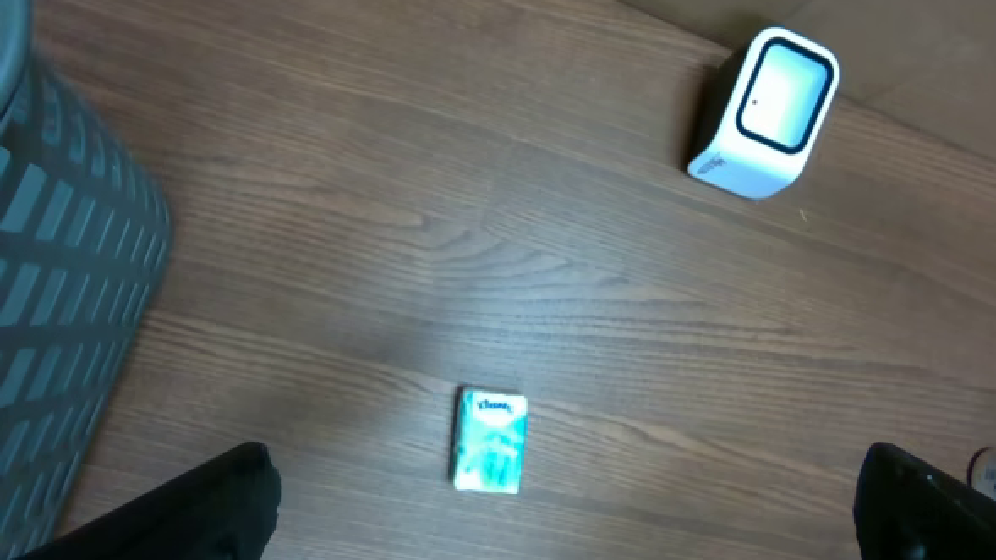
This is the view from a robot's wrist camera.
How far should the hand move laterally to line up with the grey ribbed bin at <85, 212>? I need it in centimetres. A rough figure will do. About 21 centimetres to the left, I think.
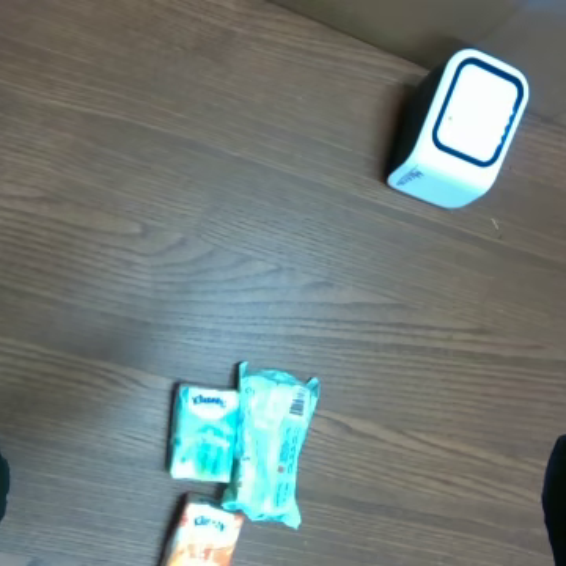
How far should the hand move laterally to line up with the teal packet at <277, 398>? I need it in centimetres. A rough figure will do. About 2 centimetres to the right, I think.
